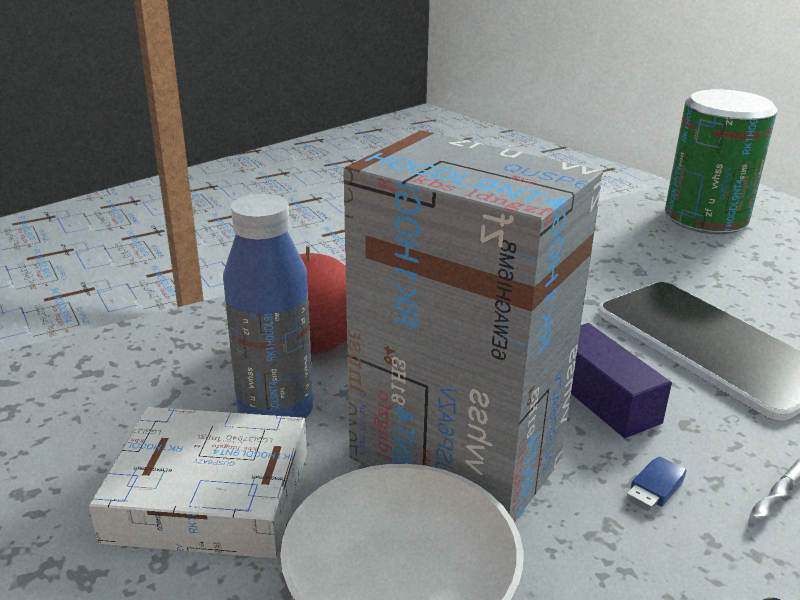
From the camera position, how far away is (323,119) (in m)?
3.712

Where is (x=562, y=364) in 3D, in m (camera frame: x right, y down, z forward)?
(0.081, 0.032, 0.406)

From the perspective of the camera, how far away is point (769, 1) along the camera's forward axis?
9.088ft

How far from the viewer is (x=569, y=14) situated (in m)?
3.356

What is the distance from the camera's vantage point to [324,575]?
37.7 centimetres

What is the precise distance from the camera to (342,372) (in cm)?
53.0

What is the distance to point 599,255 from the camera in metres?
0.682

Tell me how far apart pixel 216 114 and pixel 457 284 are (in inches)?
123.73

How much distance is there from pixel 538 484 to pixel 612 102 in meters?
3.153

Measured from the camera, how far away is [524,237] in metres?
0.333

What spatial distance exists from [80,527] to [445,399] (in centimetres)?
19.4

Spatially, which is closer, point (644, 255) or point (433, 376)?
point (433, 376)

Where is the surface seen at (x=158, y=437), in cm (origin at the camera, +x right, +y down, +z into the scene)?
(-12.7, 7.2, 43.0)

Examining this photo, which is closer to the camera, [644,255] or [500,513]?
[500,513]

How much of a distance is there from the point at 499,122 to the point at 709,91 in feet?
10.436

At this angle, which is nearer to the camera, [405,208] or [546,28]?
[405,208]

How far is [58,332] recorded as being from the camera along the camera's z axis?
87.71 inches
